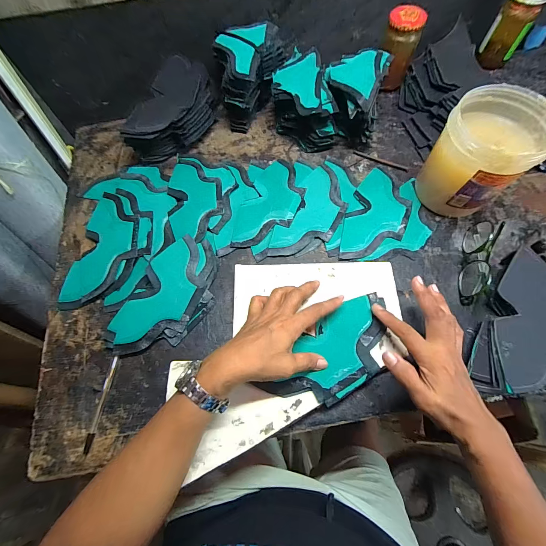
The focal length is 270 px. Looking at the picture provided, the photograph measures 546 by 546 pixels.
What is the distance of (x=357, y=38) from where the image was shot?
0.562 meters

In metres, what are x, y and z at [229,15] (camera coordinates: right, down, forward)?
(-0.079, -0.450, 0.499)

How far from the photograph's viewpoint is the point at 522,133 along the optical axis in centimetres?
38.2

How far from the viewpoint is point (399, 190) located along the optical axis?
464mm

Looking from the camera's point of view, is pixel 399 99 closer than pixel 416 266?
No

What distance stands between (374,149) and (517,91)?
0.191 metres

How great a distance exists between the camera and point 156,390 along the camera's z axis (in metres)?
0.339

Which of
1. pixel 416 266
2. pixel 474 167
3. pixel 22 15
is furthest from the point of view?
pixel 22 15

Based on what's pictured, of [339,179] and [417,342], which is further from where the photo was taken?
[339,179]

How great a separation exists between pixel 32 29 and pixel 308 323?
27.13 inches

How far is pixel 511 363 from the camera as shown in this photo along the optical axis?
1.105ft

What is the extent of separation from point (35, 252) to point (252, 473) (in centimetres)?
53.1

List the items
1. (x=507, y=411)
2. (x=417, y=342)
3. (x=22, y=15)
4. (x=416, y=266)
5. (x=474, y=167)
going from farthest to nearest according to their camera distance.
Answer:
1. (x=507, y=411)
2. (x=22, y=15)
3. (x=416, y=266)
4. (x=474, y=167)
5. (x=417, y=342)

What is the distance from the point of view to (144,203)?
45.6cm

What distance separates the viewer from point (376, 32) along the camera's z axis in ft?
1.844

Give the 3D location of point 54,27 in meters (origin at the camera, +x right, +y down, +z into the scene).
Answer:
(-0.384, -0.426, 0.483)

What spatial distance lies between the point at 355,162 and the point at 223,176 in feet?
0.779

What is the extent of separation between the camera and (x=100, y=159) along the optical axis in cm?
52.4

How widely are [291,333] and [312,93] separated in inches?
15.43

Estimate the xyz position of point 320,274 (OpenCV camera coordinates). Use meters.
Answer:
(0.066, 0.004, 0.383)

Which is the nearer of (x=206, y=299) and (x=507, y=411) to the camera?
(x=206, y=299)

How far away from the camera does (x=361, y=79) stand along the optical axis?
0.446m

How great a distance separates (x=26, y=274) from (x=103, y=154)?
26.6 cm
